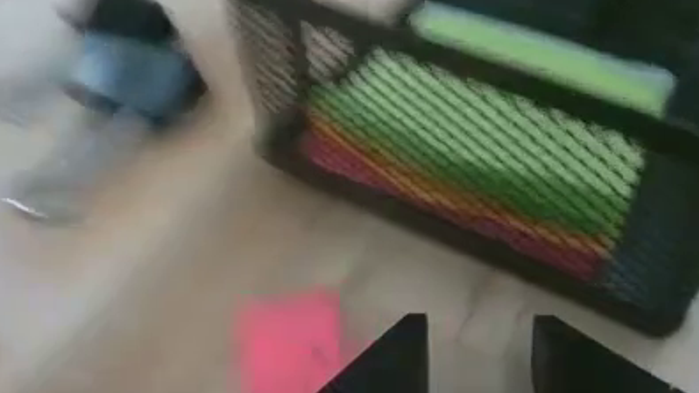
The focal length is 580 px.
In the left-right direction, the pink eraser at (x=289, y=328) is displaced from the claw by 39 millimeters to the left.
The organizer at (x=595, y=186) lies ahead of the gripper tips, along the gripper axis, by 7 millimeters.
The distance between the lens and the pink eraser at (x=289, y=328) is 119 millimeters.
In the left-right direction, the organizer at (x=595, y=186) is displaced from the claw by 21 millimeters to the right.
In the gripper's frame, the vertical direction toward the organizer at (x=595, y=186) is up.
